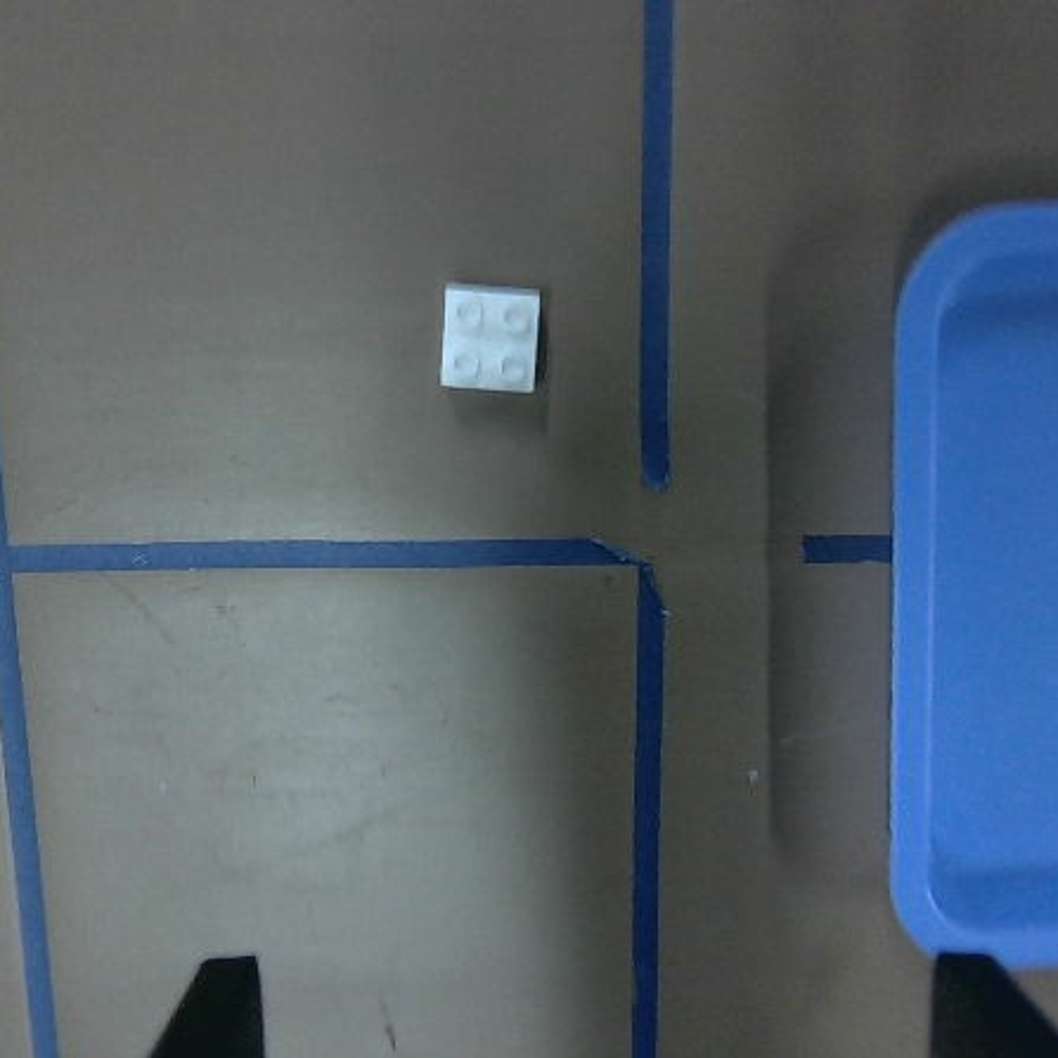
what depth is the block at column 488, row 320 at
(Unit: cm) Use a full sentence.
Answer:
From where the picture was taken, the block at column 488, row 320 is about 37 cm away.
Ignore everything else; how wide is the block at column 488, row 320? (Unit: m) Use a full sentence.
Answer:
Edge to edge, the block at column 488, row 320 spans 0.03 m.
